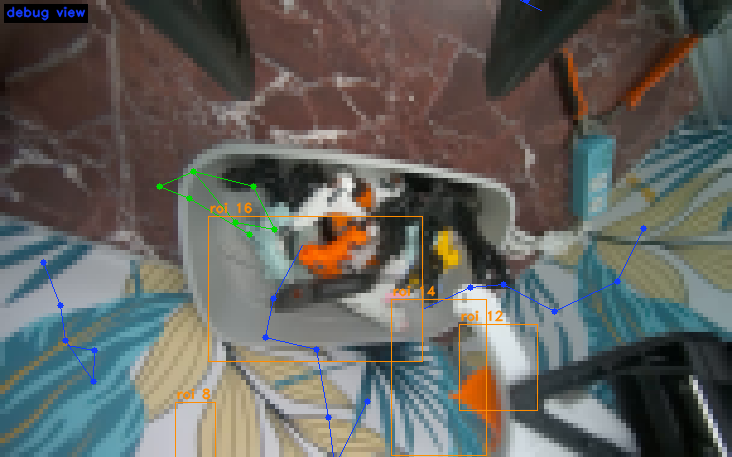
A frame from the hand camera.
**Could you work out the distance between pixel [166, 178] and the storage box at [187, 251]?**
113 mm

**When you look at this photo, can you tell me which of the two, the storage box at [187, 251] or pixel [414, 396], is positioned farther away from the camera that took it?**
Pixel [414, 396]

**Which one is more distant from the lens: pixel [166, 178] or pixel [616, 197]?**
Pixel [616, 197]

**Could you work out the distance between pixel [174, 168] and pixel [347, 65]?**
266 mm

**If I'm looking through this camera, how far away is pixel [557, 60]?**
373 mm

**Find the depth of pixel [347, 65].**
329 mm

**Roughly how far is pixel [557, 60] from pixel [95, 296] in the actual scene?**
737 mm

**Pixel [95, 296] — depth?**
365 mm

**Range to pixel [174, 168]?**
350 mm

